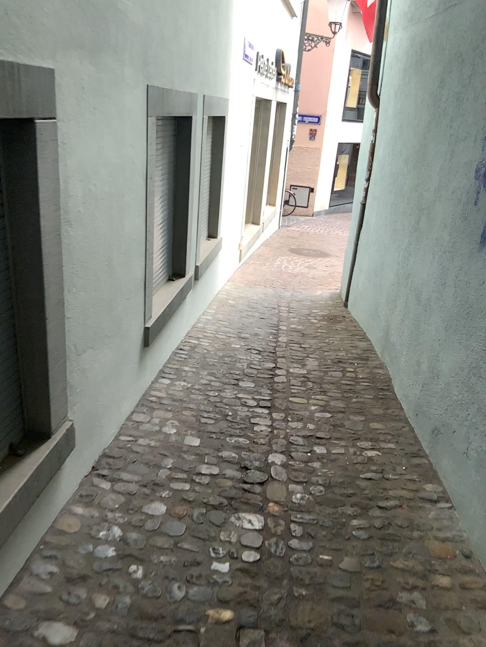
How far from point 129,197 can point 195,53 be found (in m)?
1.58

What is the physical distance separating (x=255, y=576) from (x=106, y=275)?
1436mm

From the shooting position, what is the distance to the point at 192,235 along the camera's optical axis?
4398mm

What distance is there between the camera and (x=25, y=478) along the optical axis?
1878mm

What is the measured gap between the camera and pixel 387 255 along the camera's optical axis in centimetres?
438

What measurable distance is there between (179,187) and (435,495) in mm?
2720

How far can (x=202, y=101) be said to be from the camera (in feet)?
13.7

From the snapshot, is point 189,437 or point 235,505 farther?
point 189,437

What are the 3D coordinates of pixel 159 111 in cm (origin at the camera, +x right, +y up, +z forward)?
(-50, 125, 329)

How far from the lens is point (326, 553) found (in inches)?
87.0

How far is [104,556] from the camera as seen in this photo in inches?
81.1

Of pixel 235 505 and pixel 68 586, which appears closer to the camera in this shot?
pixel 68 586

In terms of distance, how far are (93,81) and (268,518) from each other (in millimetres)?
1952

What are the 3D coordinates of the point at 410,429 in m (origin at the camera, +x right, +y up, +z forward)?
(1.00, -0.67, 3.20)

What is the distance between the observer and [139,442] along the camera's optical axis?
2.84 meters

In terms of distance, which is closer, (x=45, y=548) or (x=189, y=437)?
(x=45, y=548)

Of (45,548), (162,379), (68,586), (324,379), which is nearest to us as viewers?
(68,586)

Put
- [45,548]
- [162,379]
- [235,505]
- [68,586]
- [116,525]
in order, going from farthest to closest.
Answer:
1. [162,379]
2. [235,505]
3. [116,525]
4. [45,548]
5. [68,586]

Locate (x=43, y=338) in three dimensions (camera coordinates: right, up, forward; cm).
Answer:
(-72, -8, 196)

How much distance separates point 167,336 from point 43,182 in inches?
86.2

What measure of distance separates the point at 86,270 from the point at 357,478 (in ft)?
5.44

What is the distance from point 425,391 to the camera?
306cm

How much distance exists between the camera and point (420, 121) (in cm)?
377
